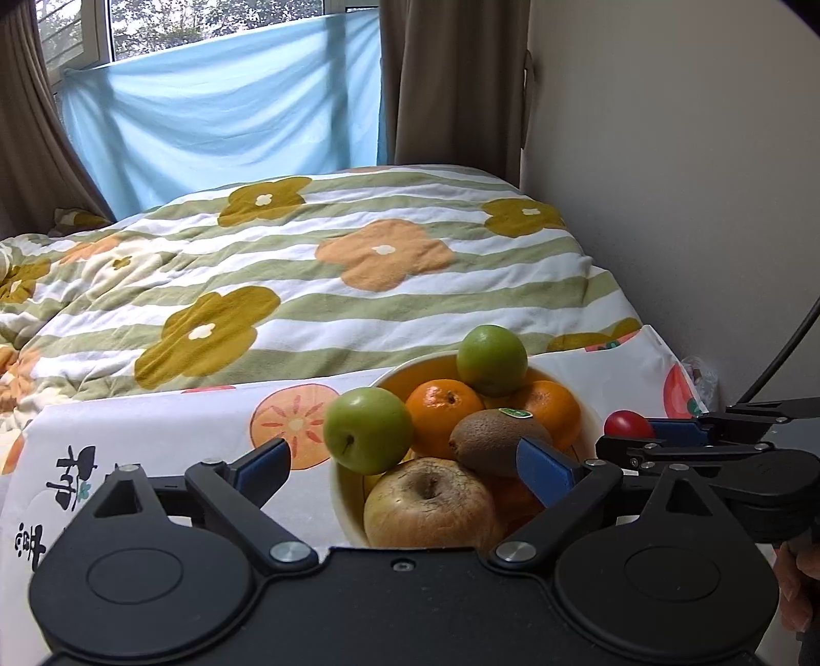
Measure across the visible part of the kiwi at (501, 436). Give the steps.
Actual size ~ 3.7 cm
Opposite edges: (497, 474), (504, 410)
Size in the image = sqrt((504 - 497)**2 + (474 - 410)**2) = 64 px
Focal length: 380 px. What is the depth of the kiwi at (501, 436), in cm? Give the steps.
Distance from the camera = focal length * actual size / size in the image = 380 * 3.7 / 64 = 22.0 cm
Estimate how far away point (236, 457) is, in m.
0.27
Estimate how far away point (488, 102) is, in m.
1.14
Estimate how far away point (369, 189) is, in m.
1.00
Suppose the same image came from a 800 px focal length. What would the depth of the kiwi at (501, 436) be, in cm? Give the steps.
Distance from the camera = focal length * actual size / size in the image = 800 * 3.7 / 64 = 46.2 cm
